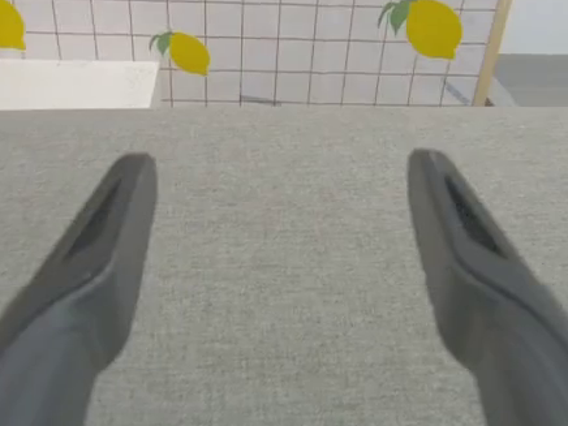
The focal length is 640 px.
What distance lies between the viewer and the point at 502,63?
1.01m

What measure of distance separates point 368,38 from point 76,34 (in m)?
0.36

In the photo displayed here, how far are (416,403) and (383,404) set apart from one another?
0.034ft

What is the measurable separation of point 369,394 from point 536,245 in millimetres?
106

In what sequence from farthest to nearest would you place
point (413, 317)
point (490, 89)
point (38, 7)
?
point (490, 89)
point (38, 7)
point (413, 317)

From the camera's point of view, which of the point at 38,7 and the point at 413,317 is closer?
the point at 413,317

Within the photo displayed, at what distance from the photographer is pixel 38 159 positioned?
299 mm

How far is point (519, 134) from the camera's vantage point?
0.34 meters

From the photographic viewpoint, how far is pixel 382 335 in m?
0.23

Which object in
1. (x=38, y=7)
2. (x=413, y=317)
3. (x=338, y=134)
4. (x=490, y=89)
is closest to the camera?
(x=413, y=317)

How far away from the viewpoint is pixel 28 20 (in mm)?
735

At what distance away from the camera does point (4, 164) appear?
294 millimetres

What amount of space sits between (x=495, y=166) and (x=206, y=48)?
53.5 cm

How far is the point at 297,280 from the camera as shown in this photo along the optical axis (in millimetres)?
249

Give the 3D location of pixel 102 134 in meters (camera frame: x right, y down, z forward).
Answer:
(-0.091, -0.040, 0.319)

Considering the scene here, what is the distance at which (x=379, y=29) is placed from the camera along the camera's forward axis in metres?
0.78

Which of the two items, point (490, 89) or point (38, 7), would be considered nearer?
point (38, 7)

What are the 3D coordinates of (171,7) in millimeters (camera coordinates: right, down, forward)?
(-134, -246, 740)

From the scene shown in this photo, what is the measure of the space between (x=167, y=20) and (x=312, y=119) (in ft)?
1.54

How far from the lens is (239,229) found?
0.877 ft

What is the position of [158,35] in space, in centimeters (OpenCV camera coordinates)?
(-15.3, -21.7, 76.2)

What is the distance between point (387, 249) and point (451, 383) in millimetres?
62

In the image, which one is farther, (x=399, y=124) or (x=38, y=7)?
(x=38, y=7)
